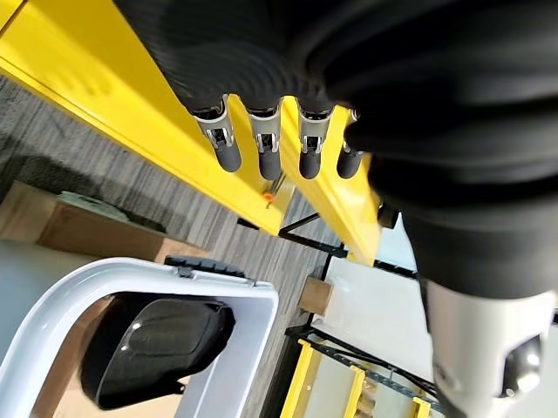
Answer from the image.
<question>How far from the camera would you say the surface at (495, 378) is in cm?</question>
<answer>8.4</answer>
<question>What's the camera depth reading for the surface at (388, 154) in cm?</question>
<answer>6.1</answer>
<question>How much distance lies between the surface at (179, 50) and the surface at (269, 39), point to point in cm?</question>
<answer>2.4</answer>
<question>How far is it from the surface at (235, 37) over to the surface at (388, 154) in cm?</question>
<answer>4.6</answer>
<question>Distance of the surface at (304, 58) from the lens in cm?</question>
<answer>6.2</answer>
